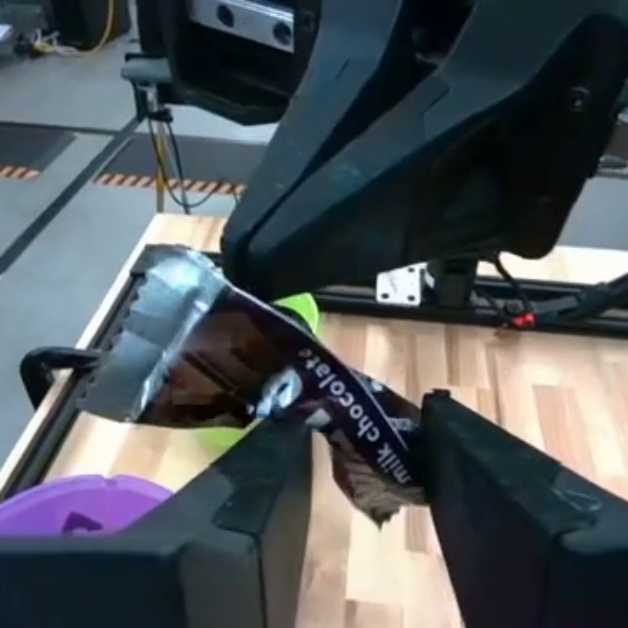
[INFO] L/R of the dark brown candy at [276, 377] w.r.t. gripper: left
